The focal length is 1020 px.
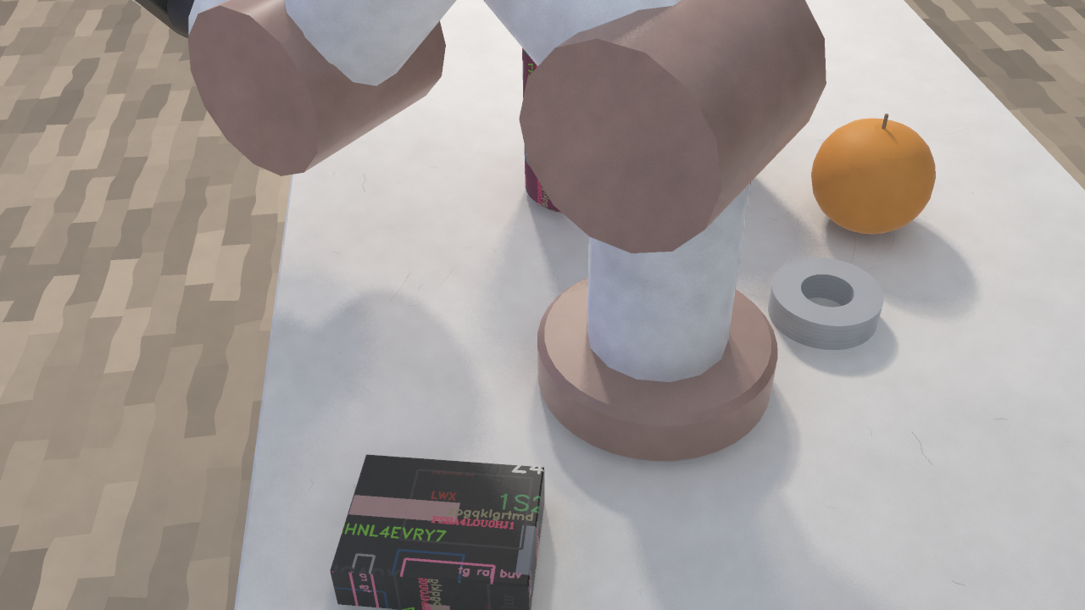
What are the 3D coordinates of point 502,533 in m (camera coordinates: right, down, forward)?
(-0.019, 0.106, 0.476)

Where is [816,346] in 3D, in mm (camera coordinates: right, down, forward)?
(164, 25, 613)

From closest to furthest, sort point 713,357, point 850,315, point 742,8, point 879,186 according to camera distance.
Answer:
point 742,8 < point 713,357 < point 850,315 < point 879,186

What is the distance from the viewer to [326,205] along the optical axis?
735 millimetres

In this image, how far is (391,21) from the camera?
0.523 m

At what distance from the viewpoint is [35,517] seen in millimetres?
1356

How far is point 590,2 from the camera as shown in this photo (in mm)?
439

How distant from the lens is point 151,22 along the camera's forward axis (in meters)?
2.545

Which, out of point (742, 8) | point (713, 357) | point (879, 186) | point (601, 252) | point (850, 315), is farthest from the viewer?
point (879, 186)

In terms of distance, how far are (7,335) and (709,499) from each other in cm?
146.1

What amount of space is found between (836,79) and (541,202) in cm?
32.1

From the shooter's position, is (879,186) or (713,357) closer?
(713,357)

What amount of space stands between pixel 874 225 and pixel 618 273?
0.247 metres

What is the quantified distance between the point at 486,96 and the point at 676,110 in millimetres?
467

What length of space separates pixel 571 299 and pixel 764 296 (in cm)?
13.6

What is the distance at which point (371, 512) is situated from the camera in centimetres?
48.6

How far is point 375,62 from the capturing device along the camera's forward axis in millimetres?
556

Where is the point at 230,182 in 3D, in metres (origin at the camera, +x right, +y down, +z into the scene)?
(-0.604, -0.237, 1.979)

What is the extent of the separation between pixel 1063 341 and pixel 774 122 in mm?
288

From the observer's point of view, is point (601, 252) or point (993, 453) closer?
point (601, 252)

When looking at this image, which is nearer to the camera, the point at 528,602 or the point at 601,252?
the point at 528,602

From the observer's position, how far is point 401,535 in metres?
0.475

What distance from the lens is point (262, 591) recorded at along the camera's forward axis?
485mm
